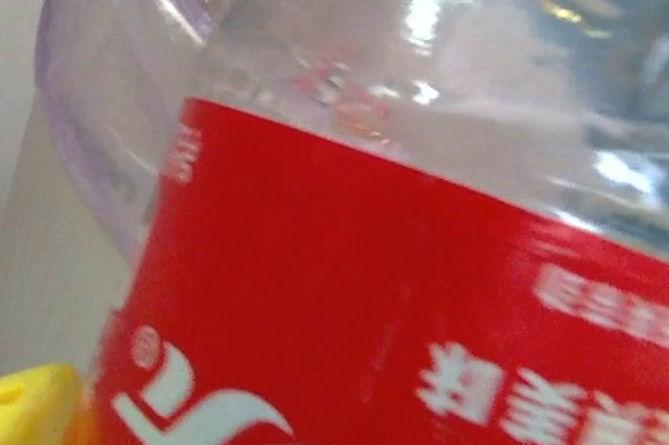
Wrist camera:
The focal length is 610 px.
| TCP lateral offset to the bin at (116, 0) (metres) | 0.051 left |
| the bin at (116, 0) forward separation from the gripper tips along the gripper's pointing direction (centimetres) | 11.9 |
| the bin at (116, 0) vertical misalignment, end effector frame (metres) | 0.038 up |
